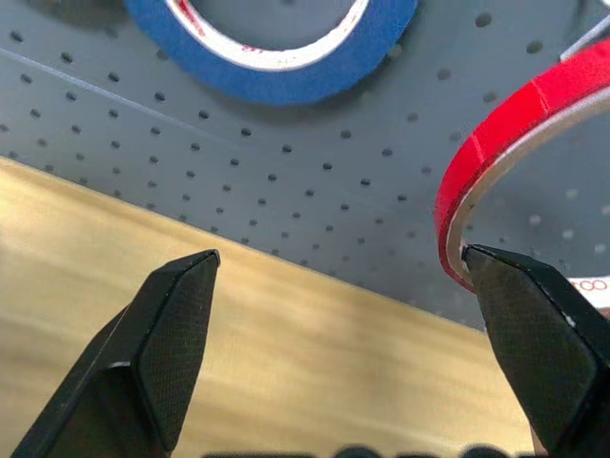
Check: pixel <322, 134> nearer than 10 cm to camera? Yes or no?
no
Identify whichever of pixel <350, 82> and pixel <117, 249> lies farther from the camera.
pixel <117, 249>
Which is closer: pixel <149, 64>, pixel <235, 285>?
pixel <149, 64>
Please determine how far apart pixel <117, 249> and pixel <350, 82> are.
18.7 cm
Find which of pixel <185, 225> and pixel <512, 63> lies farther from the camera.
pixel <185, 225>
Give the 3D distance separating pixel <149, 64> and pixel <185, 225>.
12.6 cm
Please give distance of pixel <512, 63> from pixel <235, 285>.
20.6 cm
